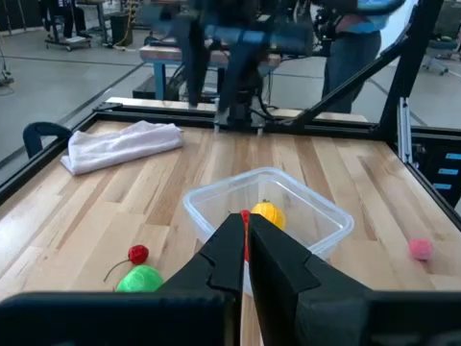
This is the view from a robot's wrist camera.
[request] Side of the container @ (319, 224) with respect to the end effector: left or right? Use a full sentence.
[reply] Aligning the TCP with the container @ (319, 224) requires a shift to the right.
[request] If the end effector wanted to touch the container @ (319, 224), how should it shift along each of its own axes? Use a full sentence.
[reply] The TCP reaches the container @ (319, 224) after a tool-frame translation of 12.5 centimeters to the right, 15.9 centimeters down and 29.2 centimeters forward.
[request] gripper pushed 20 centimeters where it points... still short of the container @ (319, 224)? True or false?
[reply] true
